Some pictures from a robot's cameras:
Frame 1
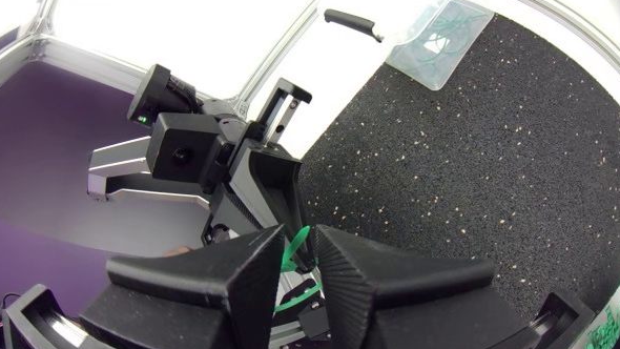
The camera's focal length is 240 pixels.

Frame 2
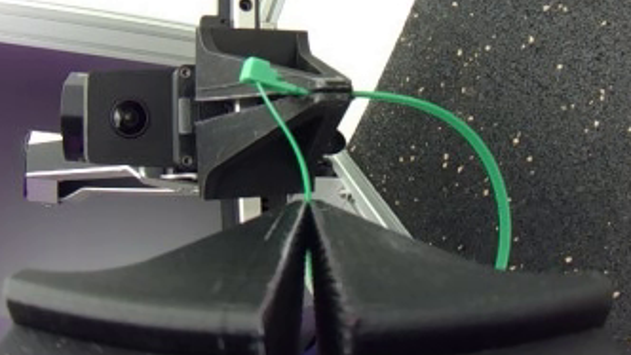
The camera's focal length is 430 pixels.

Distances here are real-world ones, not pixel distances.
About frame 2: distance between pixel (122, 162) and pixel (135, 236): 147.6 centimetres
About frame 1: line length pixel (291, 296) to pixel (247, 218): 32.0 centimetres
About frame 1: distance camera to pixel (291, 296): 40.0 centimetres
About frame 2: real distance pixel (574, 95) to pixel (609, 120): 3.8 centimetres
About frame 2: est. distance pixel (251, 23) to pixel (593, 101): 27.0 centimetres
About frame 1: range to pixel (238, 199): 16.3 centimetres
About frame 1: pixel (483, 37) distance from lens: 28.0 centimetres
